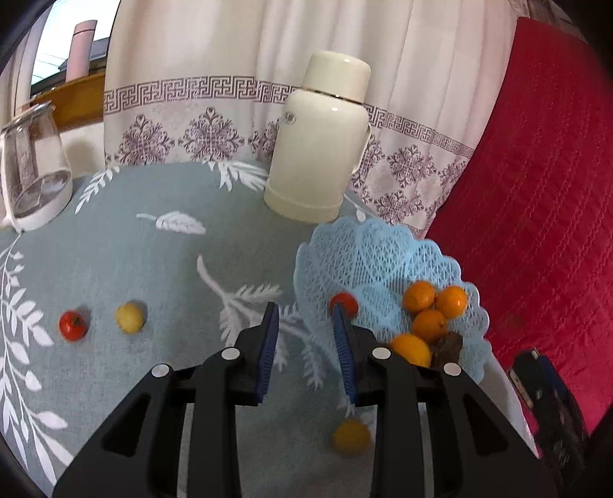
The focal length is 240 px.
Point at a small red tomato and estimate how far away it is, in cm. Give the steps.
Pixel: (354, 308)
Endpoints: (330, 301), (358, 308)
Apparent size = √((358 - 330)² + (308 - 301)²) = 29 px
True size ≈ 2.7 cm
Depth = focal length · true size / apparent size = 240 · 2.7 / 29 = 22.3 cm
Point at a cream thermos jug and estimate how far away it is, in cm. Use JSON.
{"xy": [324, 128], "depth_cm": 26.5}
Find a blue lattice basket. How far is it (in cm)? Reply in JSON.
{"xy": [371, 260], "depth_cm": 27.5}
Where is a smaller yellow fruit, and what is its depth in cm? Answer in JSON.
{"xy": [128, 315], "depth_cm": 14.8}
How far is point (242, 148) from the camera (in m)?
0.463
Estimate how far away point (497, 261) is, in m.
0.706
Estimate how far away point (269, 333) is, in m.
0.094
